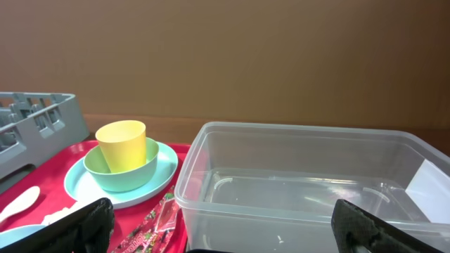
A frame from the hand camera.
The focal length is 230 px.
Left or right of the claw is the blue plate near (81,187)?
Answer:
Left.
how far left or right do the fingers have to go to be in line with the white spoon
Answer:
Left by 296 millimetres.
how far do I still have to push forward to be even with the yellow cup
Answer:
~219 millimetres.
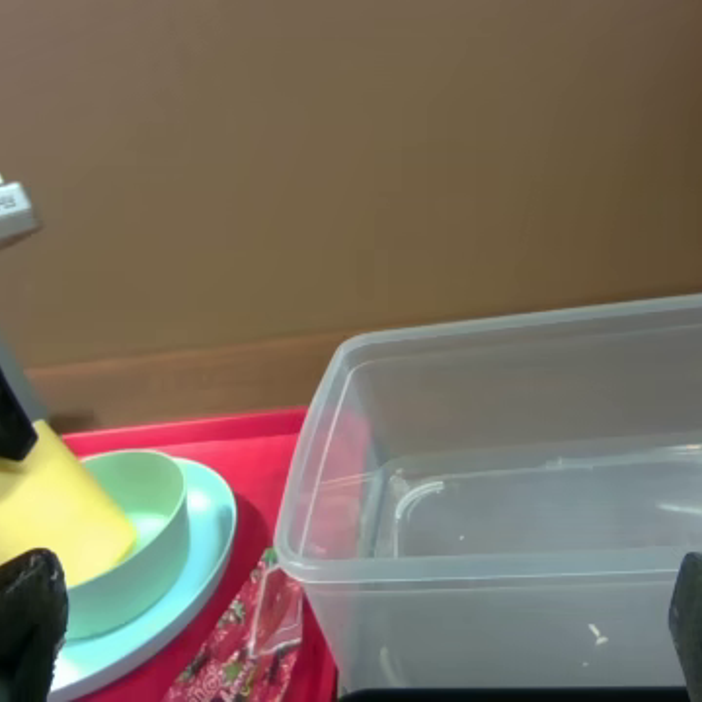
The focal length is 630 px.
Left or right of the claw is the red tray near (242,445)?
Answer:
Left.
how far left or right do the fingers have to go to be in line with the yellow cup
Answer:
Left by 166 millimetres.
how far do I still have to push forward to be even with the yellow cup
Answer:
~167 millimetres.
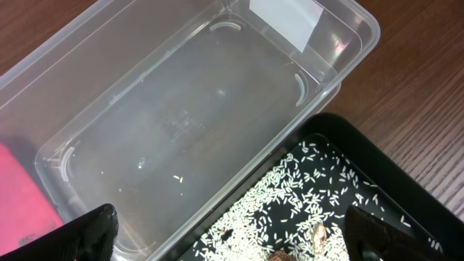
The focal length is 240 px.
Left or right of the claw is the black tray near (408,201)?
Answer:
Right.
how far do I still have to push forward to be even with the black tray
Answer:
~97 millimetres.
